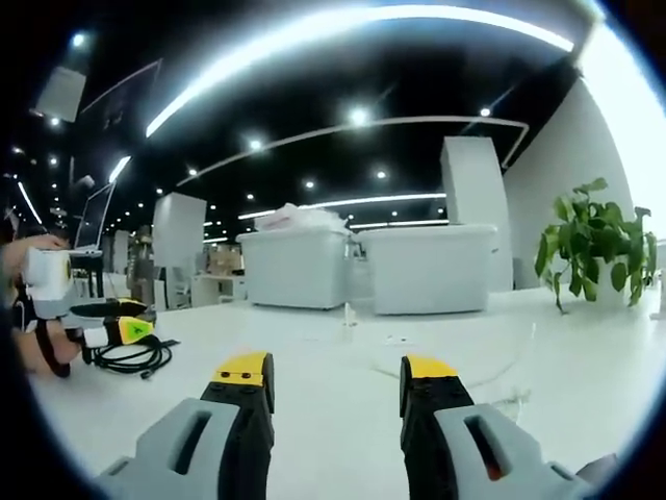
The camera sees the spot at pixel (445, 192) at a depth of 307.4 centimeters.
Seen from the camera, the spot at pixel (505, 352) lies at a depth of 24.3 centimeters.
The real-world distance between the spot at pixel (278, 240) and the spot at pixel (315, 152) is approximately 329.1 centimeters.
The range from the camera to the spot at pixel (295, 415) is 16.4 centimeters.
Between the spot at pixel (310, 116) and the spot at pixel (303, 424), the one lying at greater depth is the spot at pixel (310, 116).
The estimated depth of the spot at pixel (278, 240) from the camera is 73.6 centimeters.
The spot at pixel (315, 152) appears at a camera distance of 356.0 centimeters.
